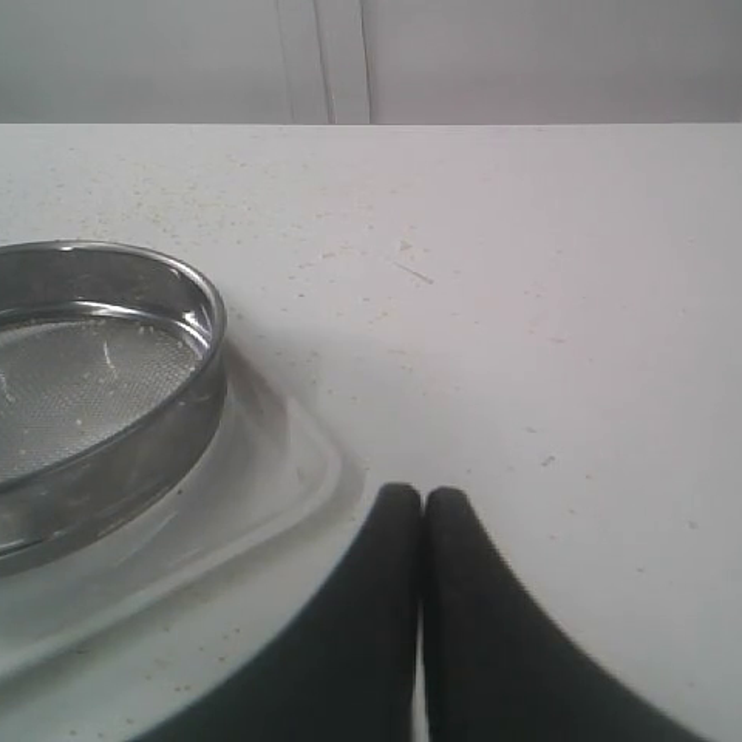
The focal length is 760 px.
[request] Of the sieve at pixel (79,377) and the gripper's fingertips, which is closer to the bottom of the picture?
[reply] The gripper's fingertips.
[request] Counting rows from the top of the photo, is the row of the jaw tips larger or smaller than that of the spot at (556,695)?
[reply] Smaller.
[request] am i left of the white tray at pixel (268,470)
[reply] no
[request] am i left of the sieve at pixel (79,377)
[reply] no
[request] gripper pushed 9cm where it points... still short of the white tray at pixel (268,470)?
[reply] yes
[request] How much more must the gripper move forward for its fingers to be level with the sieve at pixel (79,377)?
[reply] Approximately 0.266m.
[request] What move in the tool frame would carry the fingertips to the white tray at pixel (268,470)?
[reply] Left by 0.070m, down by 0.113m, forward by 0.216m.
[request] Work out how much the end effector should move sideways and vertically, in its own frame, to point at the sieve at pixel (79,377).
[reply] Left by 0.174m, down by 0.086m.
